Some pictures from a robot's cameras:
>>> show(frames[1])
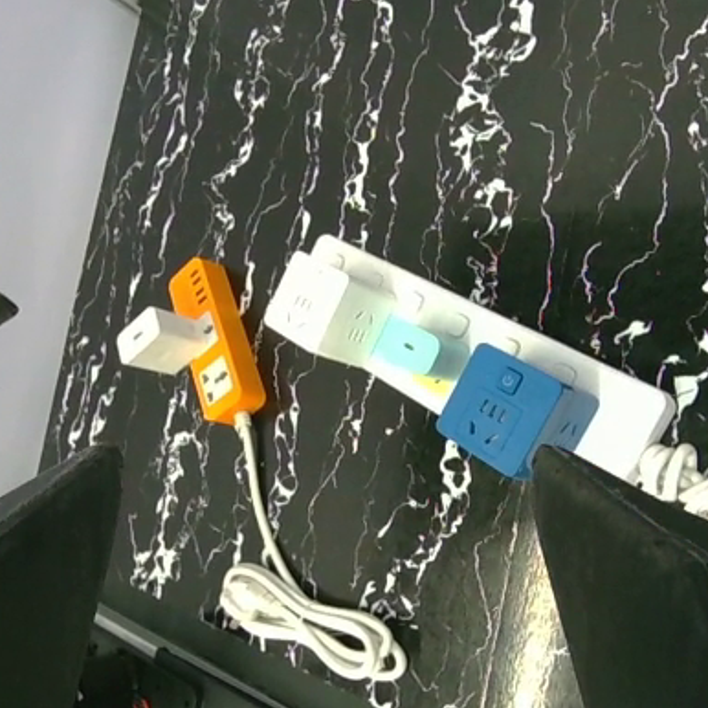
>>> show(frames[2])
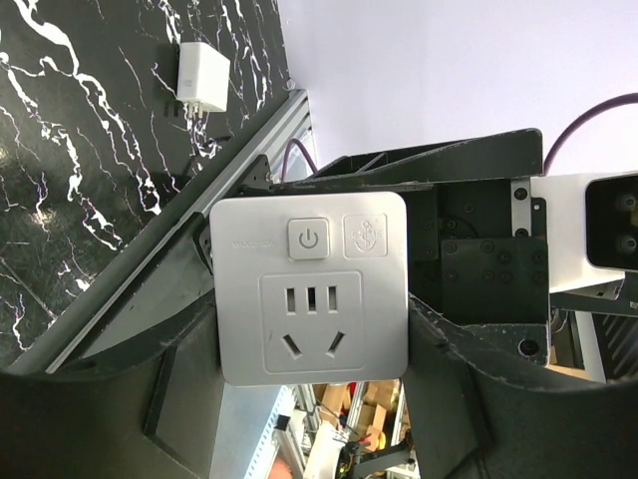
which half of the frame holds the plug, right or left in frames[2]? left
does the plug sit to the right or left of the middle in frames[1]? right
